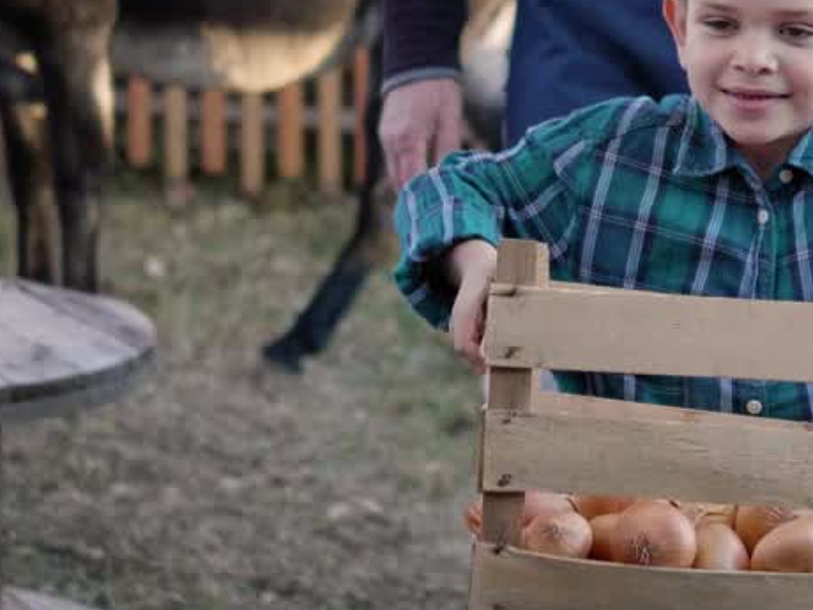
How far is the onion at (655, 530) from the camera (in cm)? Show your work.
Edges: (613, 535), (697, 535)
Physical span: about 7.7 cm
Span in pixels = 697 - 613 = 84 px
Focal length: about 2300 px
Depth = focal length * physical span / span in pixels = 2300 * 7.7 / 84 = 210.8 cm
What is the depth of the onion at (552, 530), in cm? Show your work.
Edges: (520, 529), (593, 539)
Physical span: about 6.7 cm
Span in pixels = sqrt((593 - 520)^2 + (539 - 529)^2) = 74 px
Depth = focal length * physical span / span in pixels = 2300 * 6.7 / 74 = 208.2 cm
